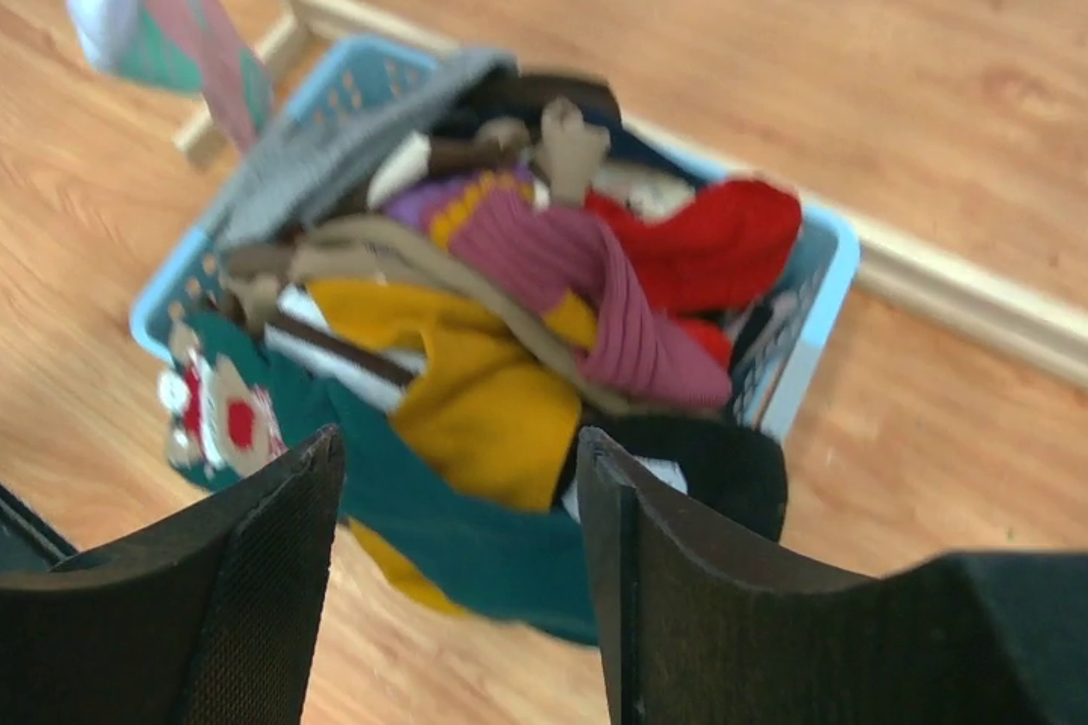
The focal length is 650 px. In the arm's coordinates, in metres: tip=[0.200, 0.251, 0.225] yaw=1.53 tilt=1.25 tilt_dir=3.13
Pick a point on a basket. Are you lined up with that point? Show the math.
Basket: at (367, 71)
Where the gripper would land, going straight down: (494, 506)
Error right in the image ~ -0.079 m
Error up in the image ~ 0.256 m
Image right, in the arm's axes = (cos(yaw), sin(yaw)) = (cos(1.53), sin(1.53)) = (0.041, 0.999)
Image up, in the arm's axes = (-sin(yaw), cos(yaw)) = (-0.999, 0.041)
Move = error right * image right + error up * image up = -0.079 * (0.041, 0.999) + 0.256 * (-0.999, 0.041) = (-0.259, -0.068) m
Target = tip + move = (0.200, 0.251) + (-0.259, -0.068) = (-0.059, 0.183) m
Distance to move = sqrt((-0.259)**2 + (-0.068)**2) = 0.268 m
Lined up (within 0.02 m)? 0.268 >= 0.02, so no
